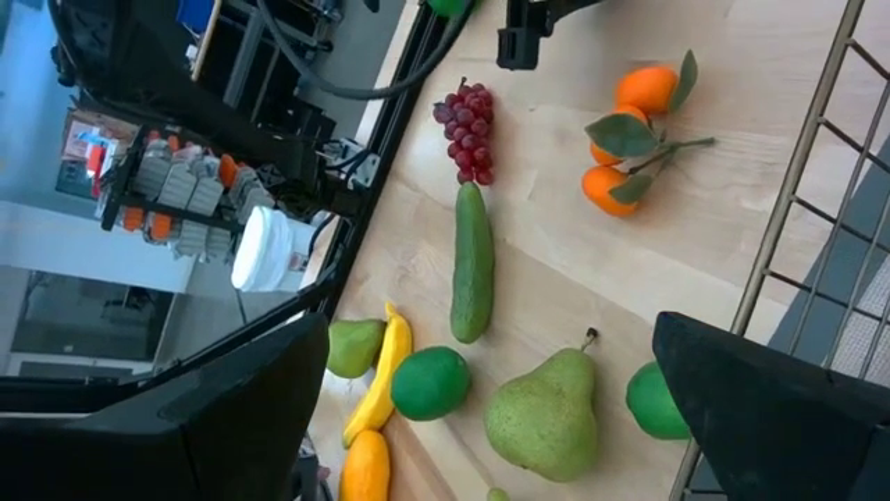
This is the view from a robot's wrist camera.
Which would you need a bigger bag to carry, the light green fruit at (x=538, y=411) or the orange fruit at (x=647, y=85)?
The light green fruit.
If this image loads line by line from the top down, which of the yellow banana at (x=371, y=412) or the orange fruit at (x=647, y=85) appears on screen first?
The orange fruit.
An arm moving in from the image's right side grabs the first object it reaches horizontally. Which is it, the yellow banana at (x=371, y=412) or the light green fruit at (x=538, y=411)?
The light green fruit.
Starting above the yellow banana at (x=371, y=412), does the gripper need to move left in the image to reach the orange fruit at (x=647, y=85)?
No.
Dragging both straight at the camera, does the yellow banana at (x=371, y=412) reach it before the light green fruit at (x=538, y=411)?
No.
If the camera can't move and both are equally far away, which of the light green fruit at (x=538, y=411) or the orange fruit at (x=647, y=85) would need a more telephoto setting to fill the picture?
The orange fruit.
